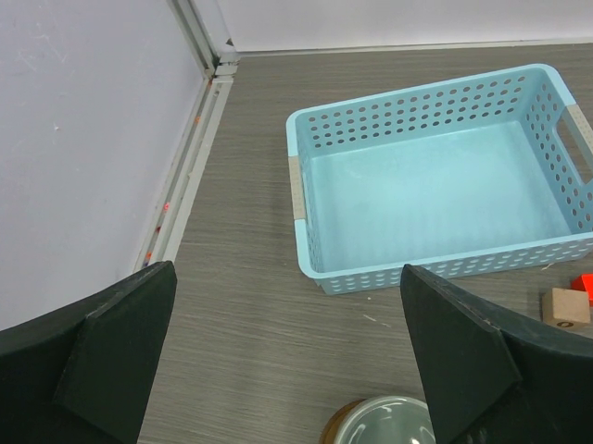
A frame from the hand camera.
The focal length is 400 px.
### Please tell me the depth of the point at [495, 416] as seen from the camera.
8.1 centimetres or so.

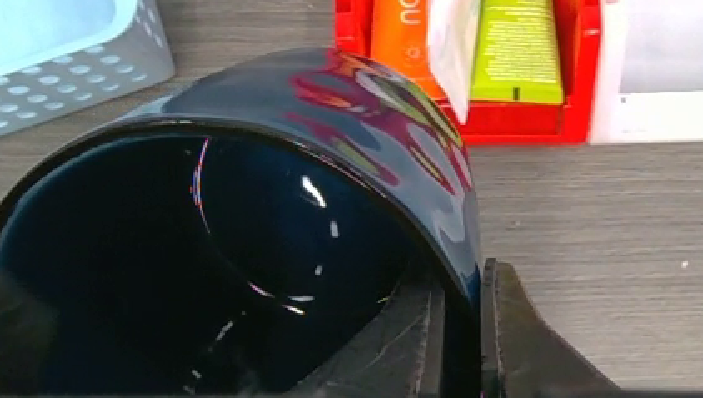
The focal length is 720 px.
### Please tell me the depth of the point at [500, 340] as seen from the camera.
9.6 centimetres or so.

